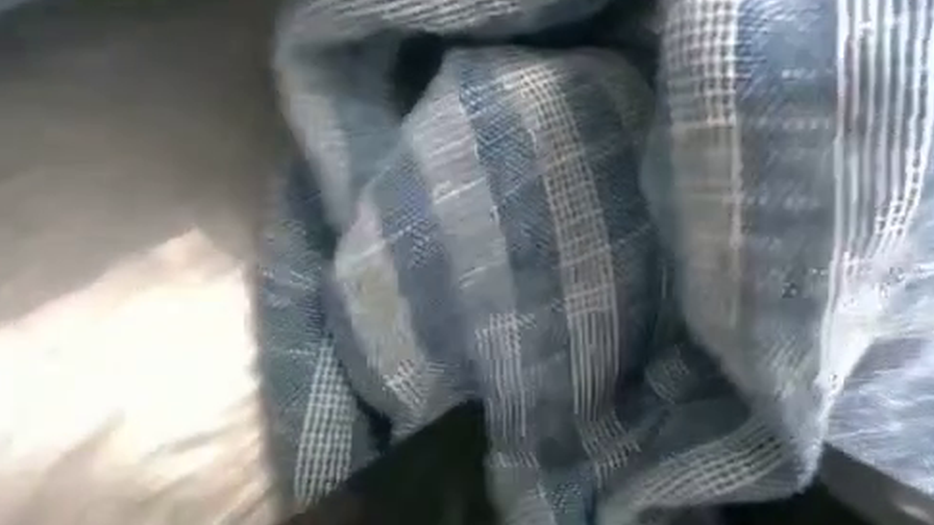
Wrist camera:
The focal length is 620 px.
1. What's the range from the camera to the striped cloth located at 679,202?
around 7.1cm
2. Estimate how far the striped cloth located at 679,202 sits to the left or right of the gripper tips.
right: 0.6cm
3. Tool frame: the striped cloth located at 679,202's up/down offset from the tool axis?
up: 4.4cm
